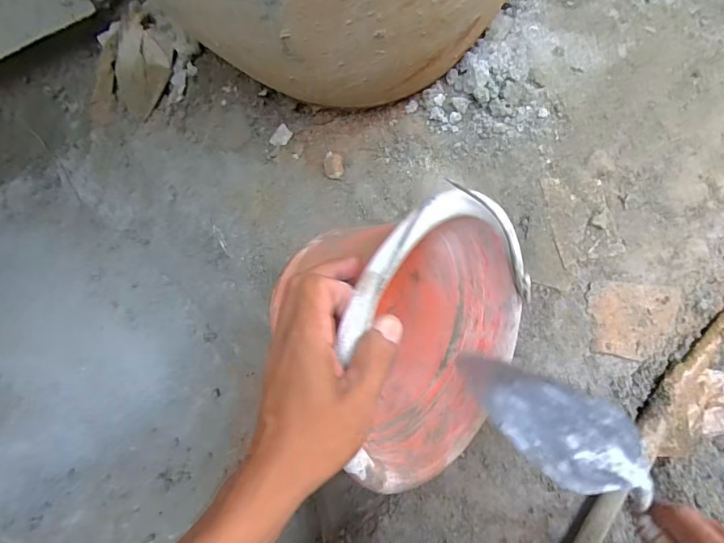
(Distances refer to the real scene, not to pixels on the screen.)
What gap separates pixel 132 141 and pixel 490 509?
0.745 m

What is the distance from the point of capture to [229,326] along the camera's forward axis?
684 mm

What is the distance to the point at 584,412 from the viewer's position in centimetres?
37.6

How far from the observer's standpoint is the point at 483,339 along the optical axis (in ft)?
1.593

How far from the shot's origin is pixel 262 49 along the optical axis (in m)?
0.470

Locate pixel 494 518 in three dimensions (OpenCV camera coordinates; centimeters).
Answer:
(12.8, 23.9, 44.6)

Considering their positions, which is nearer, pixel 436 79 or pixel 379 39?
pixel 379 39

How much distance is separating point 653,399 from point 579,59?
454 mm

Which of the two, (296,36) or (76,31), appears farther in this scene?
(76,31)

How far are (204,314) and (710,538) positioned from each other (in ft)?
2.139

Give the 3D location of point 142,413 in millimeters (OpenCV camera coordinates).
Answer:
(-350, 226, 723)

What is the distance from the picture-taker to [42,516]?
2.238 feet

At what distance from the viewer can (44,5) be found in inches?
27.97

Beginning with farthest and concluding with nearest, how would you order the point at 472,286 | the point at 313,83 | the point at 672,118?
the point at 672,118, the point at 313,83, the point at 472,286

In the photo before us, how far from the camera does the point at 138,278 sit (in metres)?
0.797

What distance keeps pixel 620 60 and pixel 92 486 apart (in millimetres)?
982

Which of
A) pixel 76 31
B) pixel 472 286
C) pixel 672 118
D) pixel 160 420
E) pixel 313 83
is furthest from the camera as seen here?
pixel 76 31

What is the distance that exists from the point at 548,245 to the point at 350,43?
1.078 ft

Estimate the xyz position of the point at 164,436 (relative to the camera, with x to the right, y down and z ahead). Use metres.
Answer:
(-0.305, 0.254, 0.699)

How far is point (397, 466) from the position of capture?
39.5 centimetres

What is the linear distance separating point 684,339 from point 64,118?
41.46 inches

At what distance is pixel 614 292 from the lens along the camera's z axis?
536mm

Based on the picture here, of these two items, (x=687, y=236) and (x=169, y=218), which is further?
(x=169, y=218)
